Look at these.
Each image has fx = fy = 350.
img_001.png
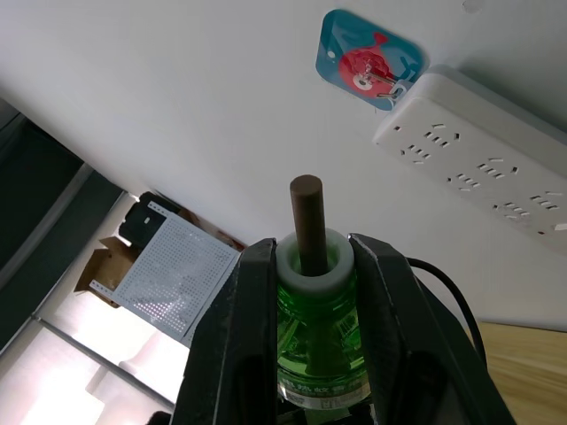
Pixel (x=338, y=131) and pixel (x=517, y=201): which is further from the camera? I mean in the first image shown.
pixel (x=338, y=131)
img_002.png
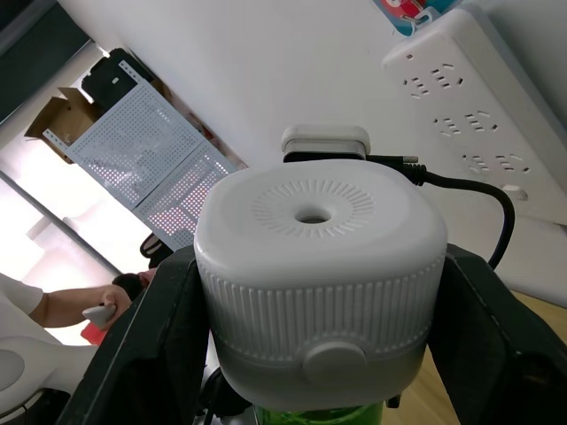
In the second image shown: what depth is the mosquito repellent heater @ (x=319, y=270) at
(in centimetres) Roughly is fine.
7 cm
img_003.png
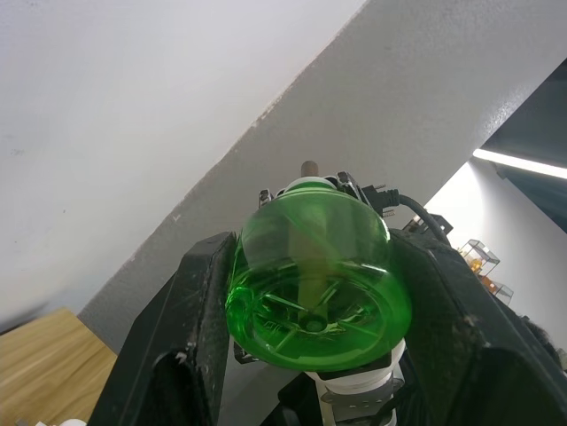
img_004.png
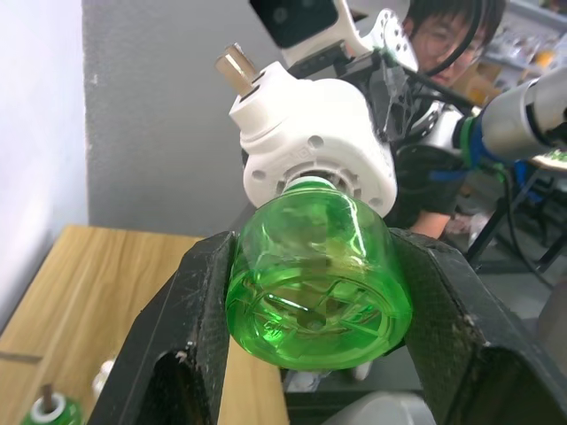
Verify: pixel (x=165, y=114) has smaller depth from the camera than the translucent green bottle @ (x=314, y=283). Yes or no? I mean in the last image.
no
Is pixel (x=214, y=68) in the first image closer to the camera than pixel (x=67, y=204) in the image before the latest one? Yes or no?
no
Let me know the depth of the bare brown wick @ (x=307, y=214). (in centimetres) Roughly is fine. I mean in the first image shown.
8 cm
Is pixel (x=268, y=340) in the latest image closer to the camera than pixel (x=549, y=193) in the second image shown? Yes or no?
yes
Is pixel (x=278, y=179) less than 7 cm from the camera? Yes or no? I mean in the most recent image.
no
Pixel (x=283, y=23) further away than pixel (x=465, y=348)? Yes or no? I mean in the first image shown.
yes
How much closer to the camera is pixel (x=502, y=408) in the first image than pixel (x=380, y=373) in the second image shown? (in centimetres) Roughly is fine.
2 cm
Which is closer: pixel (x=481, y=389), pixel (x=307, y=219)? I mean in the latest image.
pixel (x=481, y=389)
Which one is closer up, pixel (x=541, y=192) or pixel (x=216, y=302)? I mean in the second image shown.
pixel (x=216, y=302)
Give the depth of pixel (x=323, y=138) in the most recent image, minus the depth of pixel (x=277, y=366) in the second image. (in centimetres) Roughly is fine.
5 cm
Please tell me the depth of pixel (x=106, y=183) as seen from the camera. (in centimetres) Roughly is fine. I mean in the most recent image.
66 cm
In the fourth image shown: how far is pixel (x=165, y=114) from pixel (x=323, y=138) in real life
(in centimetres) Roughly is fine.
57 cm
